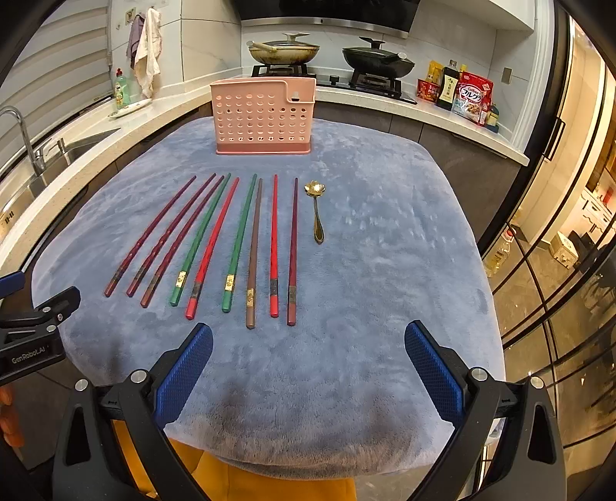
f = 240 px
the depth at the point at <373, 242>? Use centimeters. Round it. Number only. 29
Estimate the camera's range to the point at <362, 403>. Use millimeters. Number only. 168
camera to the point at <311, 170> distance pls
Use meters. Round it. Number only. 0.39
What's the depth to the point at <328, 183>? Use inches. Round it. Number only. 14
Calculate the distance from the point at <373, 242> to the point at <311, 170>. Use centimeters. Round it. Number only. 18
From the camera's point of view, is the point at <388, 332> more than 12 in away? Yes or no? No
